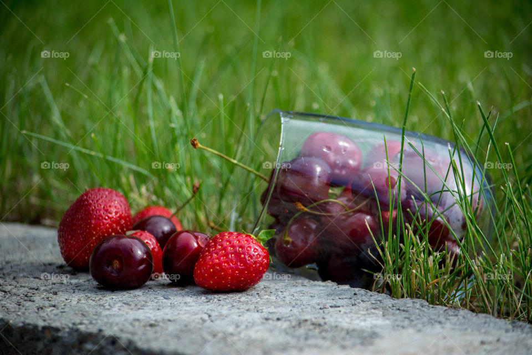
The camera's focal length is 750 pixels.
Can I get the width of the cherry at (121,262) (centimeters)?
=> 2.3 centimeters
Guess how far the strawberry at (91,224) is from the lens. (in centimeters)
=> 29.0 centimeters
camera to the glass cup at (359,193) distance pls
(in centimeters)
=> 28.2 centimeters
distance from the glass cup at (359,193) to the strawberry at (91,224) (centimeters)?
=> 10.4 centimeters
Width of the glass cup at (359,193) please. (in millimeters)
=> 63 millimeters
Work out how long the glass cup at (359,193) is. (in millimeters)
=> 91 millimeters
